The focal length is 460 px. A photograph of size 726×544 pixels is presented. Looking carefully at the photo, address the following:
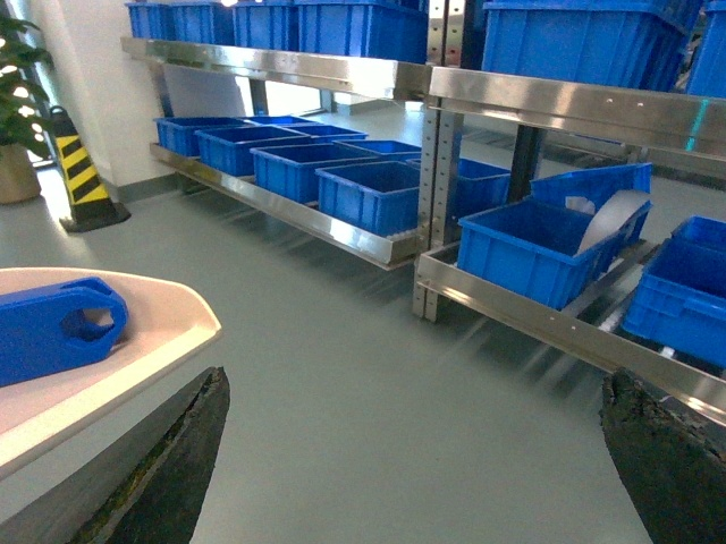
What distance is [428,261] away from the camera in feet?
4.573

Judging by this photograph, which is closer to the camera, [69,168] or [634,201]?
[634,201]

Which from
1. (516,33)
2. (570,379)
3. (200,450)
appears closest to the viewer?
(200,450)

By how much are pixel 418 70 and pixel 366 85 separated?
0.149m

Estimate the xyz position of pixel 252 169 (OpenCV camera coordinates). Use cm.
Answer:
(-53.6, -52.0, 208.5)

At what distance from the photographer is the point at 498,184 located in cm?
190.0

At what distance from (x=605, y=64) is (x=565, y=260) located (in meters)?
0.436

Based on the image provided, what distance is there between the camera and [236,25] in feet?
5.424

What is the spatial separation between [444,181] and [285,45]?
711mm

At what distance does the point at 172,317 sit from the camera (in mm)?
289

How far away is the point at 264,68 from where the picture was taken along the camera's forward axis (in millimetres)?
1566

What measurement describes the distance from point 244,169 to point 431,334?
3.720ft

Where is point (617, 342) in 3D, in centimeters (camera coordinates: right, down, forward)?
(59.2, 14.5, 107.0)

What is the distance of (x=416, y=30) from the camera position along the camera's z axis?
4.415 ft

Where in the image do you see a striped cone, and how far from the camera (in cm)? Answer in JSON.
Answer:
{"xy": [79, 175], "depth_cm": 231.8}

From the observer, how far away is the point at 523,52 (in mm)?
1002

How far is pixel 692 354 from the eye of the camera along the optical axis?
1.057 metres

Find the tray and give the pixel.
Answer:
(137, 353)

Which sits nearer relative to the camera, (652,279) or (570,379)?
(652,279)
